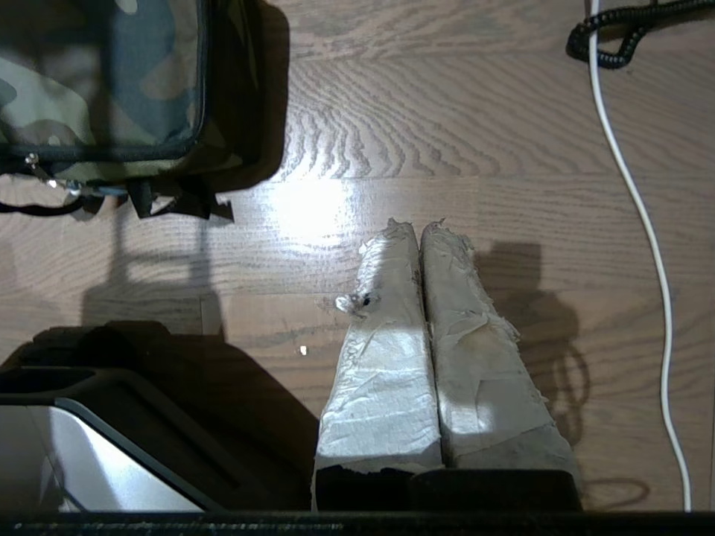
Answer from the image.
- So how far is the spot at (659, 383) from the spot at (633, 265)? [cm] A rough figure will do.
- 15 cm
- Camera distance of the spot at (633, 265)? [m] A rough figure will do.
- 0.54 m
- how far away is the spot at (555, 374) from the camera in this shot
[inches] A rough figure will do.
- 22 in
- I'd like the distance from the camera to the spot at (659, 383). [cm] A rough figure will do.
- 55 cm
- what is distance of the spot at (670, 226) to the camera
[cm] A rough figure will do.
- 53 cm
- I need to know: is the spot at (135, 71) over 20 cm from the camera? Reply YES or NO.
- YES
